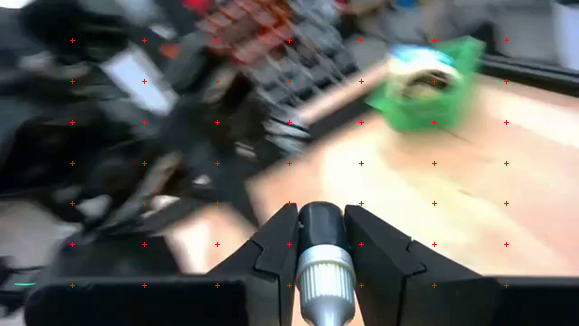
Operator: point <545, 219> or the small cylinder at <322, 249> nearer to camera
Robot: small cylinder at <322, 249>
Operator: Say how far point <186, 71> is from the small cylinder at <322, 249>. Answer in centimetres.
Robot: 12.8
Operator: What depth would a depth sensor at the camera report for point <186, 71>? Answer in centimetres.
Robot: 16.1
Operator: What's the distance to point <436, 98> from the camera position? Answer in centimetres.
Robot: 36.1
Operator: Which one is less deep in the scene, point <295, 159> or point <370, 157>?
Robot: point <370, 157>
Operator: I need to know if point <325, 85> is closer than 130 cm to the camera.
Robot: No.
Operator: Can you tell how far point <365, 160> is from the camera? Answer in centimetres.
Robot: 42.5
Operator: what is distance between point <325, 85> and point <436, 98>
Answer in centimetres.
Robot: 180.4
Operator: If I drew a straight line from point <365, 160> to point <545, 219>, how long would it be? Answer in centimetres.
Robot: 21.8
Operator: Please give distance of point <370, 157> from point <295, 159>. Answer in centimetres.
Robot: 15.0
